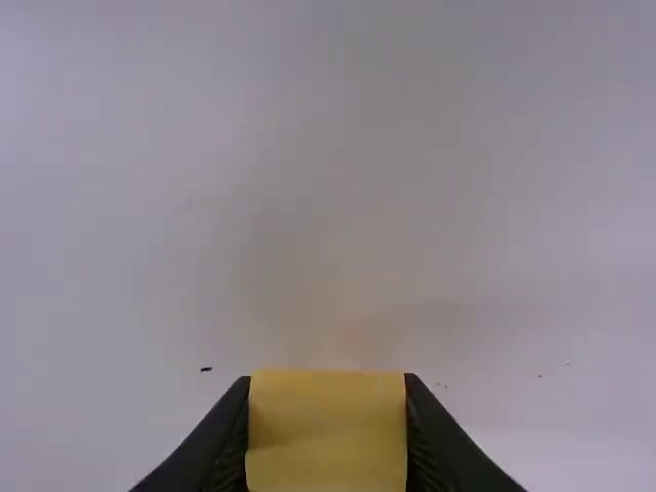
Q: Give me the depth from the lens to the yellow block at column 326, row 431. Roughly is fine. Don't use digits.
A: eight centimetres
